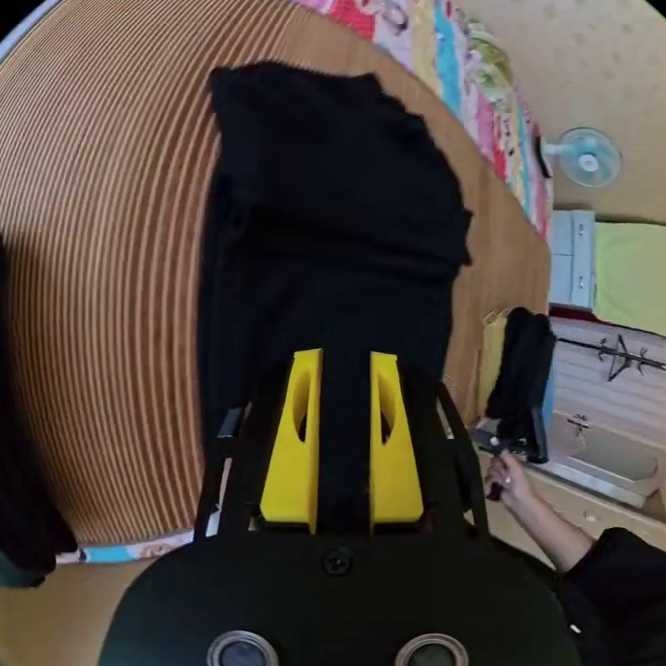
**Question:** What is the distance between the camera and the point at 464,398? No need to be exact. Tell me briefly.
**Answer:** That's 28 inches.

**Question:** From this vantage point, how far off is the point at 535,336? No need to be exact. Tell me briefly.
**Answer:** Around 25 inches.

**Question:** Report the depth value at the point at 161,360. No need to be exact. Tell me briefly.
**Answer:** The point at 161,360 sits about 10 inches away.

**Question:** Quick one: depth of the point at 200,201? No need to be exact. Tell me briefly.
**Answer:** I'd say 10 inches.

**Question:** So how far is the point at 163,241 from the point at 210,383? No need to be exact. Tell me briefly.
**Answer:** They're about 7 inches apart.

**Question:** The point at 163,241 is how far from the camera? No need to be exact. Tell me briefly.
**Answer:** Maybe 9 inches.

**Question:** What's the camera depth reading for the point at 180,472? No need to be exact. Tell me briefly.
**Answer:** Estimated at 10 inches.

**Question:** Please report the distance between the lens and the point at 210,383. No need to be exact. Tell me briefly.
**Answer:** 11 inches from the camera.

